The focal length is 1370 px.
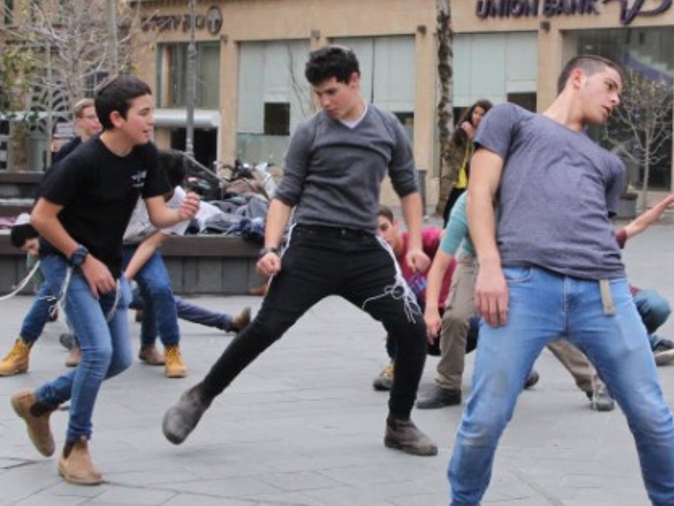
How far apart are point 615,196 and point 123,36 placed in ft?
111

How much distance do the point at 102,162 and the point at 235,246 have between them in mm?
7593

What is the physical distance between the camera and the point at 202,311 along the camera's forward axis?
10106 millimetres

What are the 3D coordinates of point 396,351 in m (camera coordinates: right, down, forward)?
(0.28, 0.46, 6.46)

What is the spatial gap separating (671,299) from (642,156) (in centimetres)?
1659

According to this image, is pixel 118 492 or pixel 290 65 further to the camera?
pixel 290 65

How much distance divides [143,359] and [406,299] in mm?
3461

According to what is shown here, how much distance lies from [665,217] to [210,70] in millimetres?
16624

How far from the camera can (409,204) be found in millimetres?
6870

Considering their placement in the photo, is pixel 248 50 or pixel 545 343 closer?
pixel 545 343

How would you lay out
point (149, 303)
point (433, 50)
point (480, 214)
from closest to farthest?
point (480, 214), point (149, 303), point (433, 50)

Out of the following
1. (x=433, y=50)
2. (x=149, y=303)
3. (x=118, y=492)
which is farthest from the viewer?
(x=433, y=50)

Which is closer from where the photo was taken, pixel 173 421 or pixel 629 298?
pixel 629 298

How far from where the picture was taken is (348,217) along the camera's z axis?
636 cm

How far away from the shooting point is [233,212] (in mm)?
16850

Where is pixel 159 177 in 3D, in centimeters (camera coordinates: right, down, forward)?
(-80, -35, 629)

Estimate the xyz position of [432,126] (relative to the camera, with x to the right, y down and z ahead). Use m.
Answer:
(2.41, -3.19, 34.39)

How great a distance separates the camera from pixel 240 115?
39.9 meters

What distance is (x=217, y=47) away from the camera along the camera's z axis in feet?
132

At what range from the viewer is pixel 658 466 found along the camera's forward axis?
15.8ft

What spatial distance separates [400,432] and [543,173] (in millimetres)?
2152

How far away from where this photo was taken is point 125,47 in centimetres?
3551

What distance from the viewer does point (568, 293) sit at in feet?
15.6
